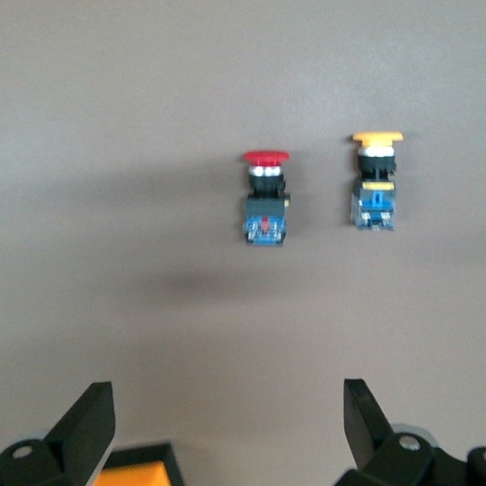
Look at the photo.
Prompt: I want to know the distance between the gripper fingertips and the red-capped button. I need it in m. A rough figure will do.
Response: 0.20

